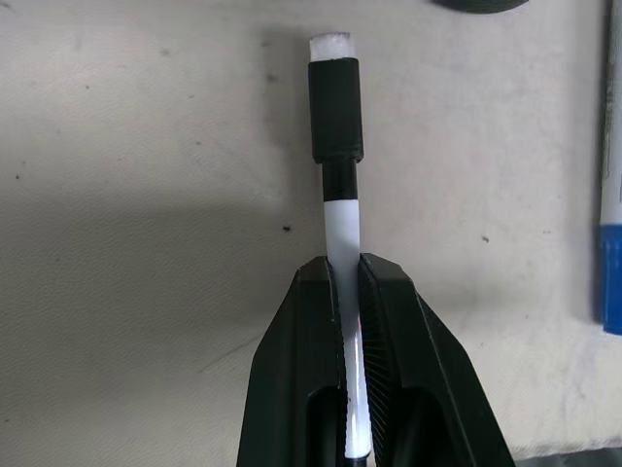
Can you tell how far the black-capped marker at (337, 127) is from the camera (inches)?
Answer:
3.6 inches
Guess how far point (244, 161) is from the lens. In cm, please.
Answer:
9.7 centimeters
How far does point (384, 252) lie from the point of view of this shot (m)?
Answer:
0.103 meters
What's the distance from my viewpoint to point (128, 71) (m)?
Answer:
0.093 meters
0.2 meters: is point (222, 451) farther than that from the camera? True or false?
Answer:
false
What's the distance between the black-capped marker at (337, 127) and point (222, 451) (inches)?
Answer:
3.4 inches
